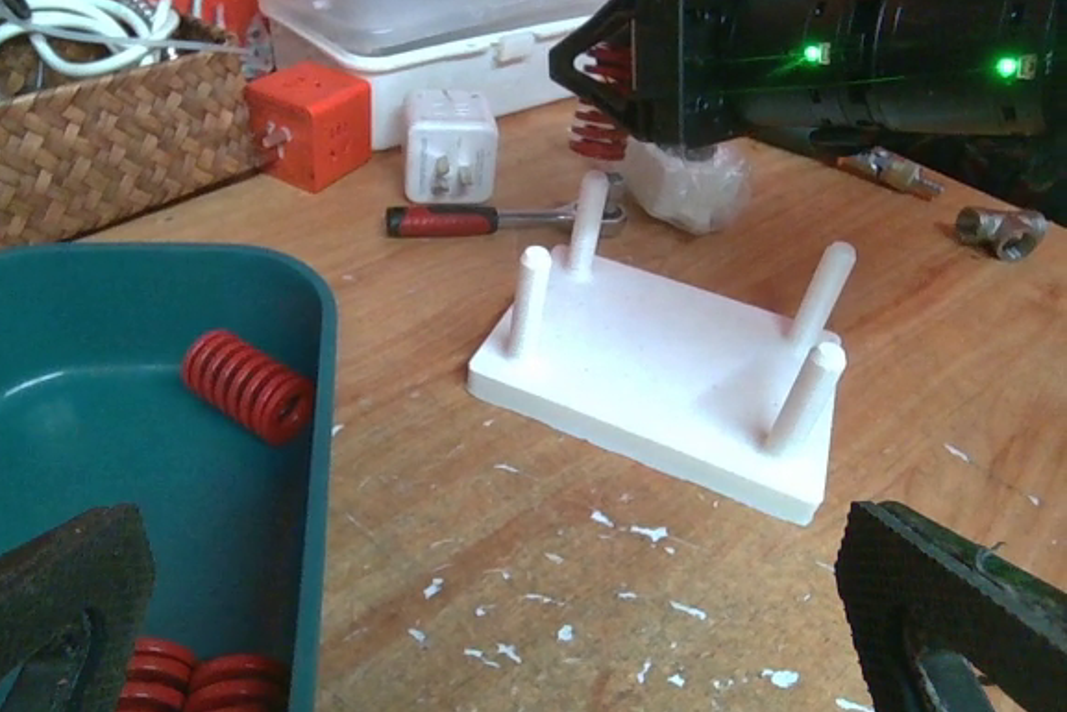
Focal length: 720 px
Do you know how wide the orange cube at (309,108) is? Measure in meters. About 0.076 meters.
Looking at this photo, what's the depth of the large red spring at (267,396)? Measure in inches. About 11.3 inches.
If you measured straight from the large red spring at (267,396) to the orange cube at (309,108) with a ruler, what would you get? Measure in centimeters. About 21.0 centimeters.
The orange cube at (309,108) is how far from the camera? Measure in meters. About 0.433 meters.
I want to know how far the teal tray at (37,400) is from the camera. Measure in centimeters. About 30.6 centimeters.
